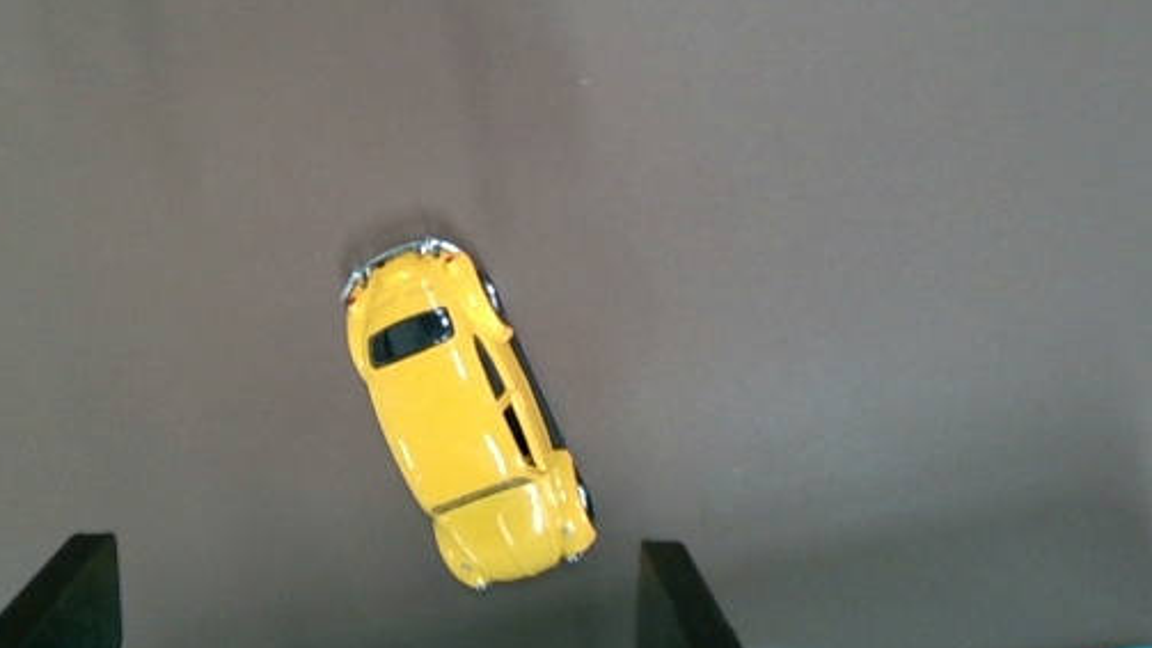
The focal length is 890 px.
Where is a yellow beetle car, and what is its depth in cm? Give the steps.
Location: (472, 433)
Edges: (388, 250), (535, 573)
Span in the image = sqrt((535 - 388)^2 + (573 - 250)^2) = 355 px
Real span: about 10.6 cm
Distance from the camera = focal length * real span / span in the image = 890 * 10.6 / 355 = 26.6 cm
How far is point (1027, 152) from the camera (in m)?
0.243
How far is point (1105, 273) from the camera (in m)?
0.245
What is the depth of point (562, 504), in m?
0.262
